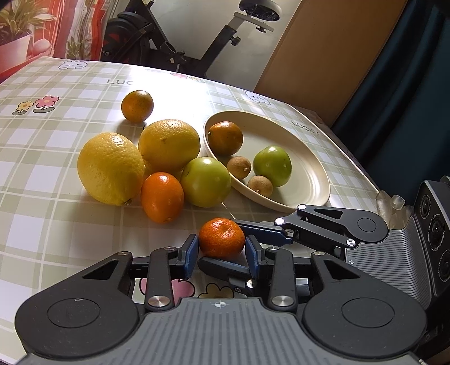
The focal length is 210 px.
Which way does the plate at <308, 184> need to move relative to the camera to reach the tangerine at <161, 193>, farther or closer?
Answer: Closer.
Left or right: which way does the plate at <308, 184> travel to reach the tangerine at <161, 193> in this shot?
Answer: Left.
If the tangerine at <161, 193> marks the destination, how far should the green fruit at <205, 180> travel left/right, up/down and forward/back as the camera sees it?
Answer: 33 mm left, 10 mm down, 18 mm back.
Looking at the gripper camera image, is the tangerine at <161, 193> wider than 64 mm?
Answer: No.
